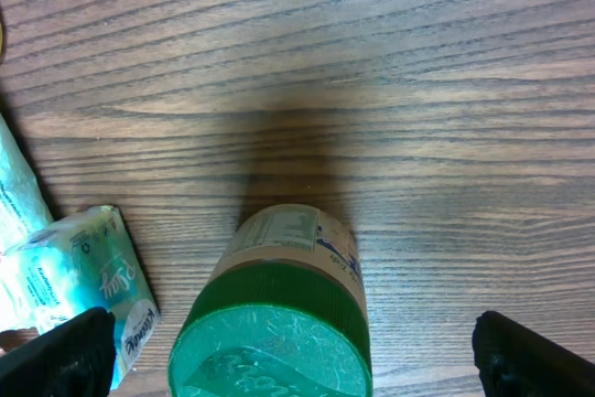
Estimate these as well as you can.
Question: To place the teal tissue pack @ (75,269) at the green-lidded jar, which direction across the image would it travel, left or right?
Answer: right

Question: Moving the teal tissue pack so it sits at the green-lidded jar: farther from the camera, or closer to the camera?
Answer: closer

